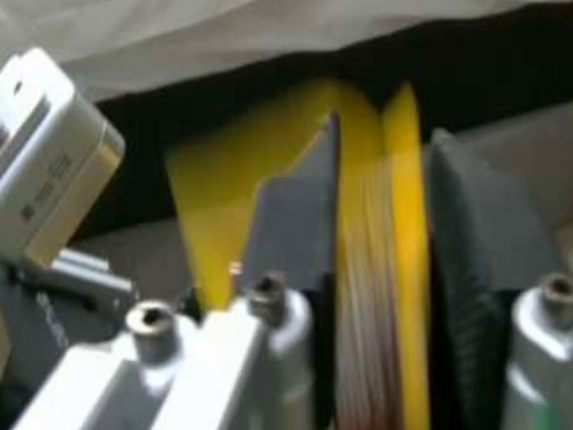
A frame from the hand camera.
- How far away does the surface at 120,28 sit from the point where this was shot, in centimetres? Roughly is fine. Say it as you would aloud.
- sixty centimetres
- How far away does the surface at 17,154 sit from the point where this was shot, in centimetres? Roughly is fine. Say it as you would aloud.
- sixteen centimetres
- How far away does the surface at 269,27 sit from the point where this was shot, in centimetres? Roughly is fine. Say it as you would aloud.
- sixty-six centimetres
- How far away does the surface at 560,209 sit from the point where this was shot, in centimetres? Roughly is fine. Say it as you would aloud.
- ninety-five centimetres
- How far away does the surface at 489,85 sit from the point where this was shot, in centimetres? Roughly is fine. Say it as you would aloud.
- eighty-two centimetres
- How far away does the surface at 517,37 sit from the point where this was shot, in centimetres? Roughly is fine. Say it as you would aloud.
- eighty-one centimetres
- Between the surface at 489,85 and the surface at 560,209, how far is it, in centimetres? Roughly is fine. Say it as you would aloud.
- twenty-six centimetres
